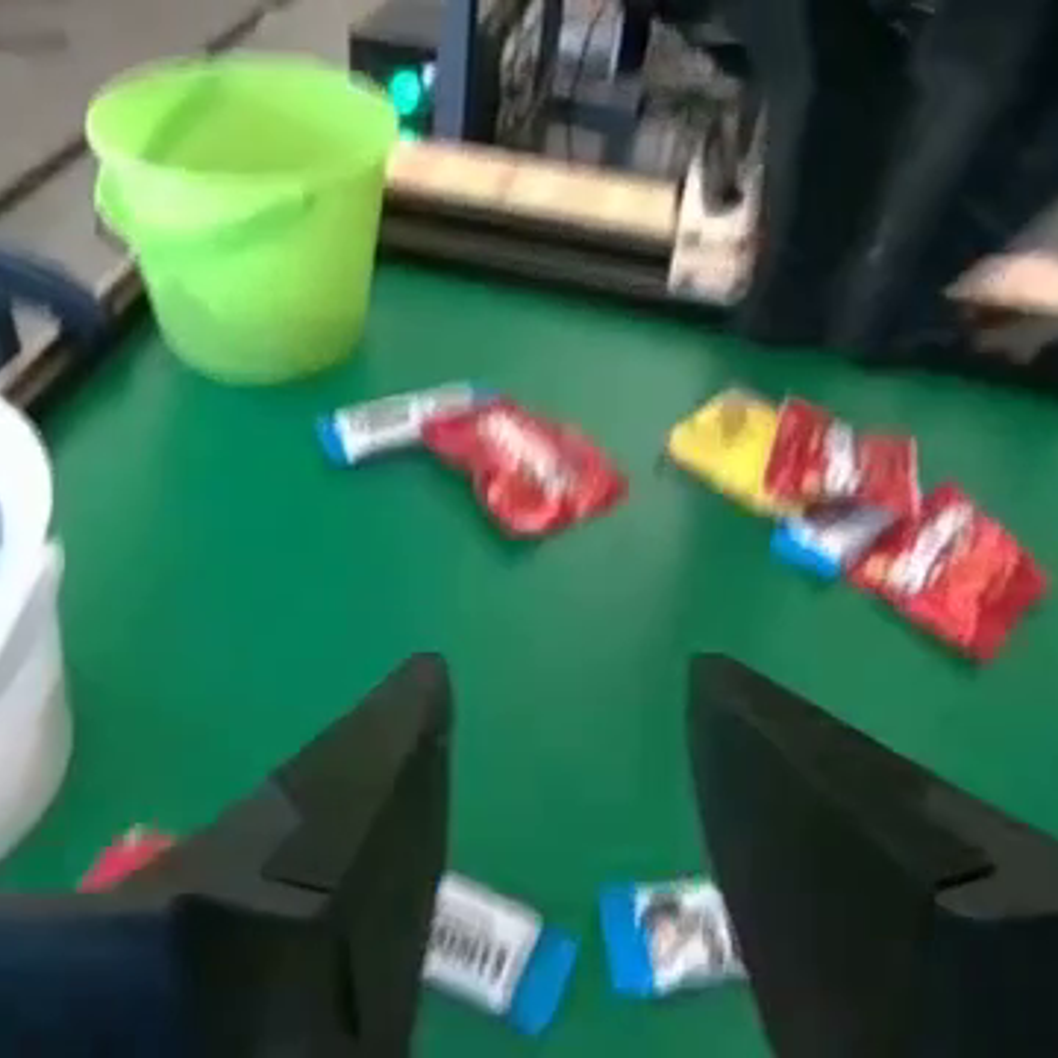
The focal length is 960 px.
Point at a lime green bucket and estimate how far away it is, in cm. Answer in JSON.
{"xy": [242, 142], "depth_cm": 51.9}
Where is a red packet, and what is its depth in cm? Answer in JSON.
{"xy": [551, 483], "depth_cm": 44.6}
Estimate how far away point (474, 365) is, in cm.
52.6
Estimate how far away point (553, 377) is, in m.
0.522
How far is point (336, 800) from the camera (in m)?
0.070
